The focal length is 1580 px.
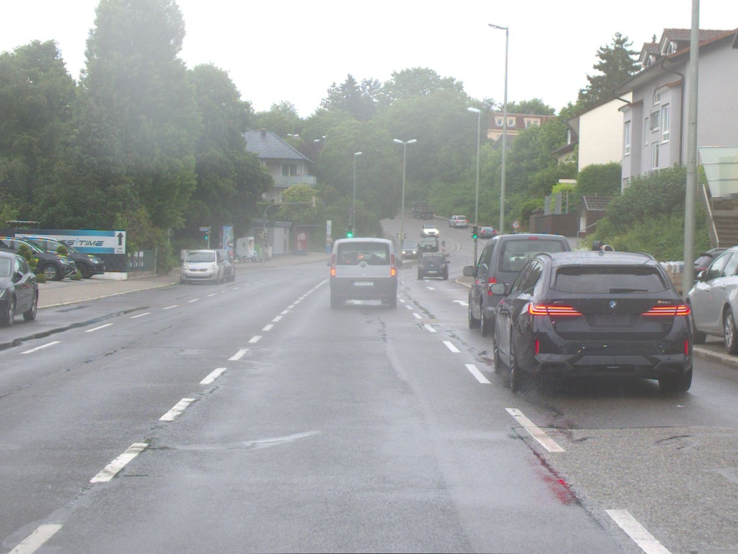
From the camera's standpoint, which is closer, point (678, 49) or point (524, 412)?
point (524, 412)

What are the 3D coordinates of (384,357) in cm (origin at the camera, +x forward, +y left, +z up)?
(2276, -23, -114)

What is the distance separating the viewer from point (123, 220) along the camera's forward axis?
72989mm

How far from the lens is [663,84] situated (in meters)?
75.7

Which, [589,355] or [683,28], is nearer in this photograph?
[589,355]

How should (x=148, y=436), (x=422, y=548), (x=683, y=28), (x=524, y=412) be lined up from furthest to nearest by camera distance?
(x=683, y=28), (x=524, y=412), (x=148, y=436), (x=422, y=548)

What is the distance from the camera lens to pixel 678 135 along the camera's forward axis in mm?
69318

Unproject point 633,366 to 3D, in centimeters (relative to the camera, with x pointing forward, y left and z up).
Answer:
(1567, -263, -89)

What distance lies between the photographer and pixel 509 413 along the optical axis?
1536 cm

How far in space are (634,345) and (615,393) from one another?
64 cm

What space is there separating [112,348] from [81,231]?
47.7m

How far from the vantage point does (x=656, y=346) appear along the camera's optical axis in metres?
15.6

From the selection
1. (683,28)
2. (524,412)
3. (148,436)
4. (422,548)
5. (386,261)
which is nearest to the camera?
(422,548)

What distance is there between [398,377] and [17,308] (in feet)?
45.2

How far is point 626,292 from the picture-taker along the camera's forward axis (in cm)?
1584

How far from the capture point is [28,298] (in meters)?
31.6

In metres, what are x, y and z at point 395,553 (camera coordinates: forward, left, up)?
(8.06, -0.13, -1.40)

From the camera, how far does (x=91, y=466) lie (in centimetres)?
1128

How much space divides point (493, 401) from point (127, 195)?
59.3 meters

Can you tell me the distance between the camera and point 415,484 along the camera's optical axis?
1049 cm

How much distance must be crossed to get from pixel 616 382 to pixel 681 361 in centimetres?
67

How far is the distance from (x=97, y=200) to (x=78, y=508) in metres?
64.4
